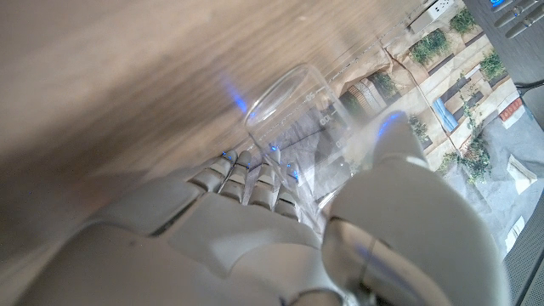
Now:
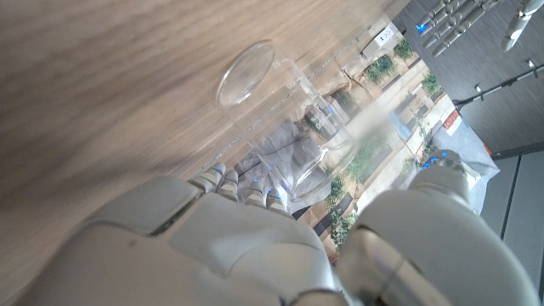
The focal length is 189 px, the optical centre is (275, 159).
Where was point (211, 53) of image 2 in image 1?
[260, 78]
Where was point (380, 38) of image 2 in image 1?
[435, 9]
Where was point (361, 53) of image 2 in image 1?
[409, 27]
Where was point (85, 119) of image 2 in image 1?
[142, 160]
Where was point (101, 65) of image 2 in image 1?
[160, 120]
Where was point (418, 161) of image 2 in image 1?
[461, 156]
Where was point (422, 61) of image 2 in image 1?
[484, 36]
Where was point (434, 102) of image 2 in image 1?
[493, 88]
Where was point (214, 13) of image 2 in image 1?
[271, 44]
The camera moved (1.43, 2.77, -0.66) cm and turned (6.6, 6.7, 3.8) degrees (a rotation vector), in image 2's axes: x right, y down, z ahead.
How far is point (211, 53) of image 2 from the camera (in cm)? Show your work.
Same point in image 1: (260, 78)
Lens distortion: small, but non-square pixels can throw off triangulation
Estimated depth ≈ 10.4 cm
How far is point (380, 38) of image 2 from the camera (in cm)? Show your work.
Same point in image 1: (435, 9)
Lens distortion: small, but non-square pixels can throw off triangulation
Estimated depth ≈ 86.4 cm
